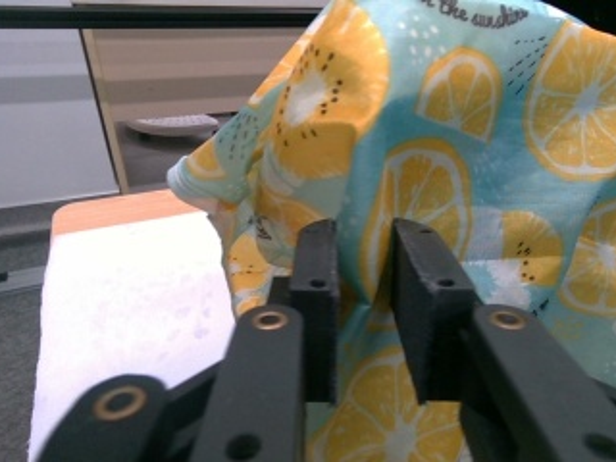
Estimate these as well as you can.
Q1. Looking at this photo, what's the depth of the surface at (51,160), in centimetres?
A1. 134.8 centimetres

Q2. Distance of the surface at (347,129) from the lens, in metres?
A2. 0.098 metres

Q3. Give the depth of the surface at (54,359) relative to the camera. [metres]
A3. 0.325 metres

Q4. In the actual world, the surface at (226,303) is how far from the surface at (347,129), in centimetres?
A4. 31.0 centimetres

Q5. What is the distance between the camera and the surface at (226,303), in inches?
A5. 15.0 inches

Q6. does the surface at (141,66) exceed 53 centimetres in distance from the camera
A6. Yes

